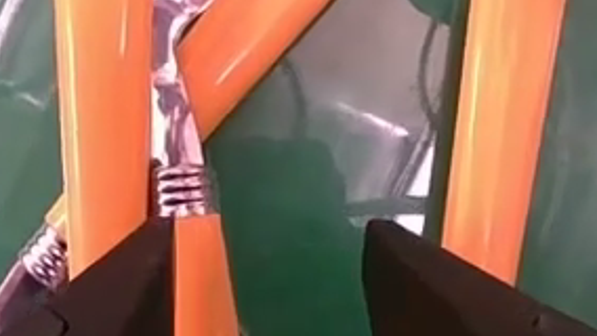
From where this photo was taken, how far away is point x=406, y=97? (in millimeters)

135 millimeters.

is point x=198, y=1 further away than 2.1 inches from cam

Yes.

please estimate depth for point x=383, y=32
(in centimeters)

13.4 centimeters.

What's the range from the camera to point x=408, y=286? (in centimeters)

9.0 centimeters.

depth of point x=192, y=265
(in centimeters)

10.9 centimeters.

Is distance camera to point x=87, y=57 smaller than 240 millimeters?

Yes.

